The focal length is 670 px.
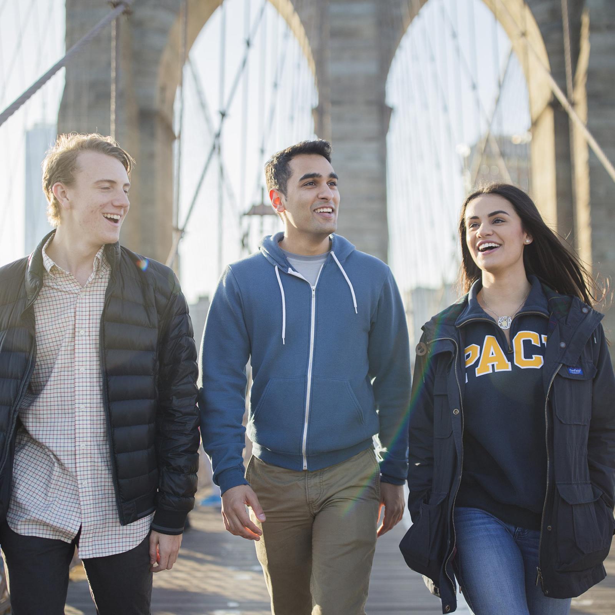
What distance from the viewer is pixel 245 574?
2.99 metres

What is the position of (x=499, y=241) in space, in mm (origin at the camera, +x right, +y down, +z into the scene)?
(462, -158, 1618)

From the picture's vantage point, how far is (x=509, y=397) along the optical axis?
1.47 metres

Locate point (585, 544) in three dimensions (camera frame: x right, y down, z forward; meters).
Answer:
(0.56, 0.47, 1.35)

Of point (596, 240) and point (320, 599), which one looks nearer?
point (320, 599)

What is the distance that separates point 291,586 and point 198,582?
1.41 meters

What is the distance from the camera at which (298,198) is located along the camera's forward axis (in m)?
1.73

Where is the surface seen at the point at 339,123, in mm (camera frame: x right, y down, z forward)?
(334, -1942, 7105)

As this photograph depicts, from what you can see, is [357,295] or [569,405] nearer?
[569,405]

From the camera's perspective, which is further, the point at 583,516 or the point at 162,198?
the point at 162,198

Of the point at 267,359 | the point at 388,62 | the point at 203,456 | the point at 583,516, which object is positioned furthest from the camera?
the point at 388,62

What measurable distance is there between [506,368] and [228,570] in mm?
2043

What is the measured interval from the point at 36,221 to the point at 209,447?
6747mm

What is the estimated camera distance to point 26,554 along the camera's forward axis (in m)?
1.33

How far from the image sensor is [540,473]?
144cm

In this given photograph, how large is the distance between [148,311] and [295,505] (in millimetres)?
569

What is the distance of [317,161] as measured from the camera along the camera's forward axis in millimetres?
1756

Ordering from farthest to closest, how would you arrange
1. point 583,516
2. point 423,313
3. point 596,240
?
1. point 423,313
2. point 596,240
3. point 583,516

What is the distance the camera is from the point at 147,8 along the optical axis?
6.80m

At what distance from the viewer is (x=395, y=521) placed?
173cm

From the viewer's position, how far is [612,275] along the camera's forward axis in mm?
5938

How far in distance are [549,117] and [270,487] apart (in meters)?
6.07

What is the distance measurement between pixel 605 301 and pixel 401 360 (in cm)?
56
